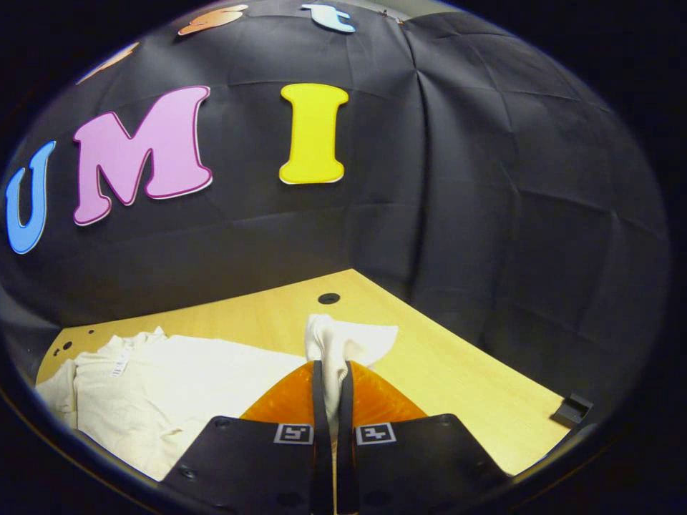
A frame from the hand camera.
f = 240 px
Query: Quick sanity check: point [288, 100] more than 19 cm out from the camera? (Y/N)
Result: Y
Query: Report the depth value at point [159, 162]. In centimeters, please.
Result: 32.1 cm
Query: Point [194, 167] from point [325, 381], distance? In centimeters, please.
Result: 49.5 cm
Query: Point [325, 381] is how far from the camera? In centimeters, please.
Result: 10.8 cm
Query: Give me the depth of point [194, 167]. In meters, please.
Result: 0.370 m
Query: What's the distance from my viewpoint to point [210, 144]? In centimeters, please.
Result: 37.2 cm
